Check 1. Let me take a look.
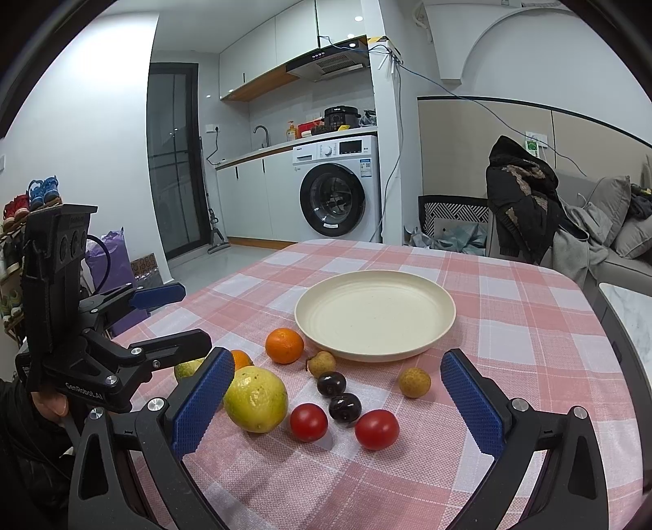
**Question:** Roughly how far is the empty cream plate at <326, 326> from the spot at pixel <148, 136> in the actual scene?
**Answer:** about 2.57 meters

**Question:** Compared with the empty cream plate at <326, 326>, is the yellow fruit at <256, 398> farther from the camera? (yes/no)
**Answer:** no

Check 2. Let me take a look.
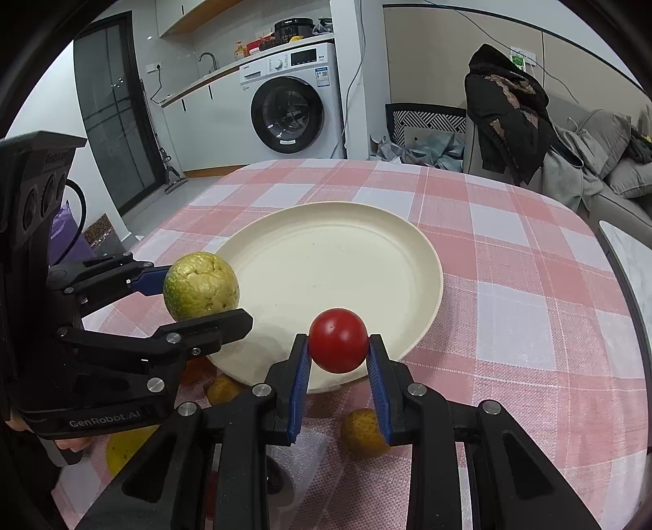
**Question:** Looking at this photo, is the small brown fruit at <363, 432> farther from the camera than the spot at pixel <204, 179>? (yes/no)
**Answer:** no

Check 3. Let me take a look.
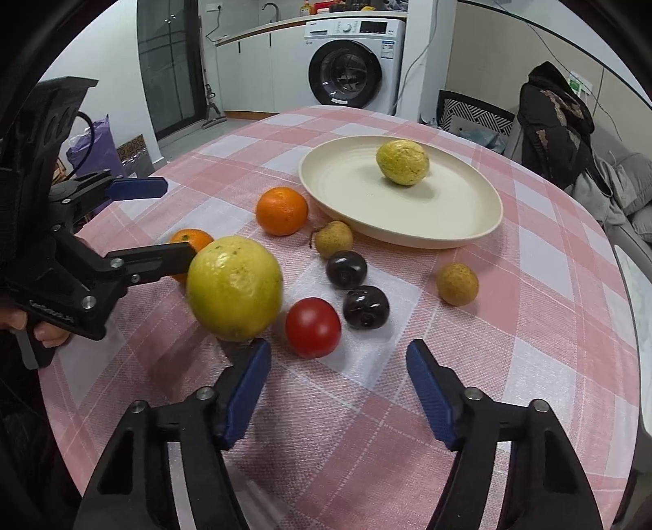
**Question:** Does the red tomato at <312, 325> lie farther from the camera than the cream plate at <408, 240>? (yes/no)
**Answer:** no

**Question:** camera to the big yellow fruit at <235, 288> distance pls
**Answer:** about 0.10 meters

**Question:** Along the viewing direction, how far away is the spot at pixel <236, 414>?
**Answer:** about 0.07 meters

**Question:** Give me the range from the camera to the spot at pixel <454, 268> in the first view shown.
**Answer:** about 0.44 meters

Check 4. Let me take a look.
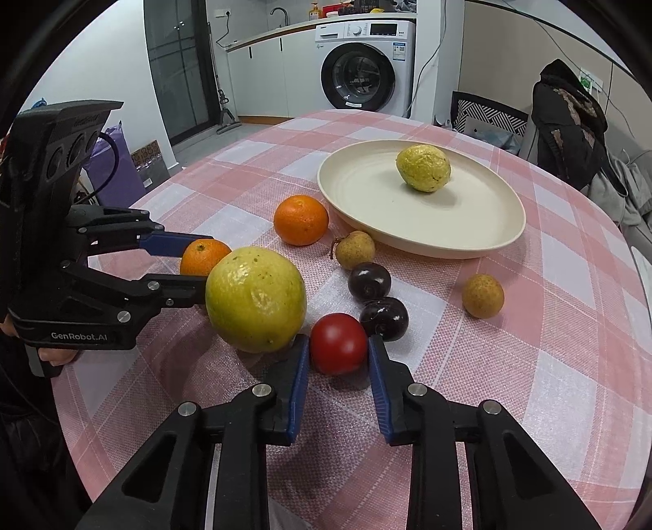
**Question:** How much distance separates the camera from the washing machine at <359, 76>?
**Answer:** about 1.22 meters

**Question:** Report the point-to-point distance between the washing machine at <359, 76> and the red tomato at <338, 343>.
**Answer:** about 1.78 meters

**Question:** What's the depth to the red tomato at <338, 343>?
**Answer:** about 0.11 meters

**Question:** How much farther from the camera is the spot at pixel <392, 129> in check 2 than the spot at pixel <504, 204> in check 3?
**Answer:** 1.23 meters

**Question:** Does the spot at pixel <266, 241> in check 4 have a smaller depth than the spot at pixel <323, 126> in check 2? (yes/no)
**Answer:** yes

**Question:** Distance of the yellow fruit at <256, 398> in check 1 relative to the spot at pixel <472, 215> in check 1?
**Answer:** about 1.92 meters

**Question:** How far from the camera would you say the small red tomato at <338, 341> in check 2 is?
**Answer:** about 0.10 meters

